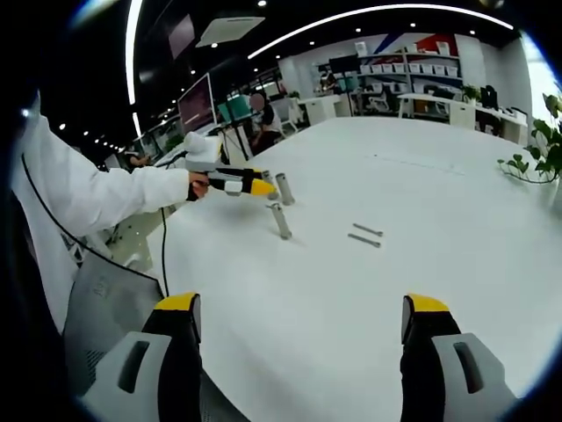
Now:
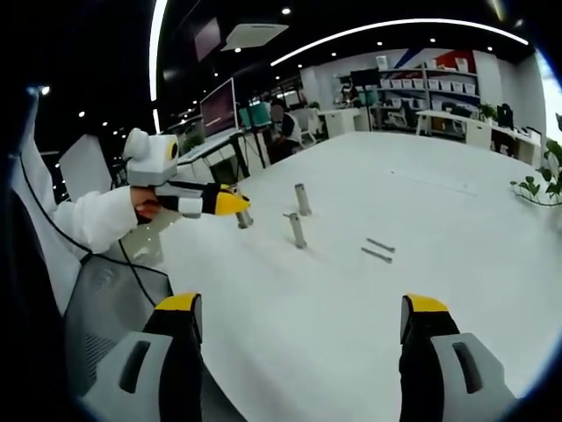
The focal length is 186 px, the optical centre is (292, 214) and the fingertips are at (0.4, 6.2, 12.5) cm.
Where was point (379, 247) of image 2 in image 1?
[366, 232]
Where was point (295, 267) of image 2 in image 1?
[281, 259]
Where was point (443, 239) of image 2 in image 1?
[432, 221]
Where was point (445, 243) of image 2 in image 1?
[434, 224]
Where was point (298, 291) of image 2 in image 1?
[286, 283]
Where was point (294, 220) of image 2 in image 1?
[277, 210]
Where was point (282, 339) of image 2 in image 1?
[274, 335]
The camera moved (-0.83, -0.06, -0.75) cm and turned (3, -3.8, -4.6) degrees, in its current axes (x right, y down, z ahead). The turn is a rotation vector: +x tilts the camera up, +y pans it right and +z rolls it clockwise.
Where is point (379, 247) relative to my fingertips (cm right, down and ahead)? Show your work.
In image 1: (366, 232)
Lens distortion: small
Without the rotation = (366, 232) rotated by (-3, 3.8, 4.6) degrees = (379, 249)
Disparity in y = 249 - 247 = 2 px, too small to triangulate
Depth by eye ≈ 26.4 cm
Right of the camera ≈ 13.4 cm
Down from the camera ≈ 5.1 cm
From the fingertips = (right, down, depth) - fingertips = (13.4, 5.1, 26.4) - (0.4, 6.2, 12.5) = (13.0, -1.1, 13.9) cm
Would the fingertips close on that exact spot? no
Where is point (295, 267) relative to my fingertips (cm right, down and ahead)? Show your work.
In image 1: (281, 259)
Lens distortion: small
Without the rotation = (281, 259) rotated by (-3, 3.8, 4.6) degrees = (289, 269)
Disparity in x = 289 - 295 = -6 px, too small to triangulate
Depth by eye ≈ 27.6 cm
Right of the camera = (x - centre x) * depth / focal length = (295 - 292) * 27.6 / 186 = 0.4 cm
Down from the camera = (y - centre y) * depth / focal length = (267 - 214) * 27.6 / 186 = 7.9 cm
From the fingertips = (right, down, depth) - fingertips = (0.4, 7.9, 27.6) - (0.4, 6.2, 12.5) = (0.0, 1.7, 15.1) cm
Would the fingertips close on that exact spot? no
